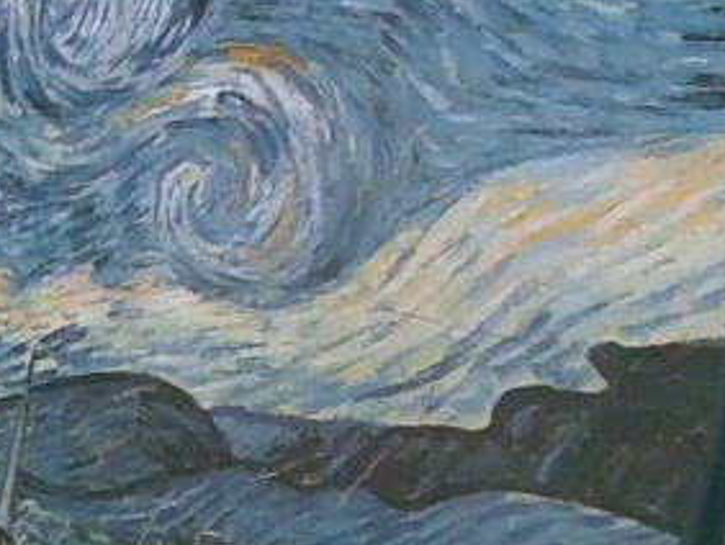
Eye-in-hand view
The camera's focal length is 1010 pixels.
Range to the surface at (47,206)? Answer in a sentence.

The range from the camera to the surface at (47,206) is 11.6 centimetres.

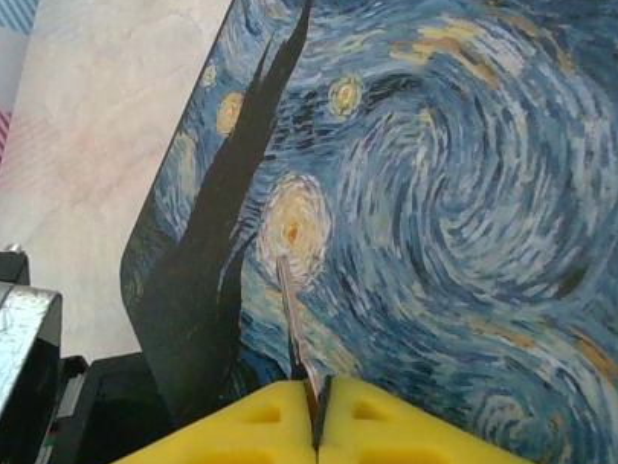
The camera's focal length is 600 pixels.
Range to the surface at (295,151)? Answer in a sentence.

The range from the camera to the surface at (295,151) is 12.4 centimetres.

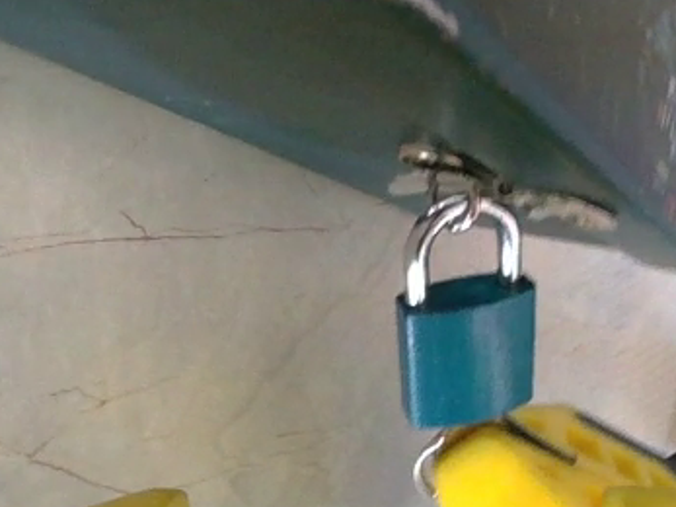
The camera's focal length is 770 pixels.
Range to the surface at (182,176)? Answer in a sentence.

The range from the camera to the surface at (182,176) is 14.0 centimetres.

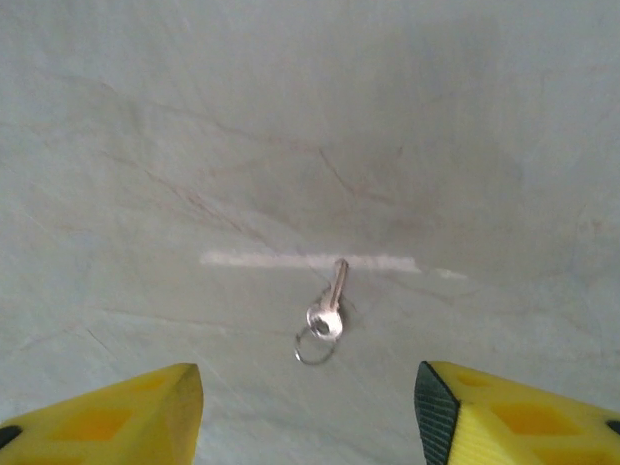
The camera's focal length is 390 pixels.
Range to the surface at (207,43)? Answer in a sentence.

The range from the camera to the surface at (207,43) is 11.7 centimetres.

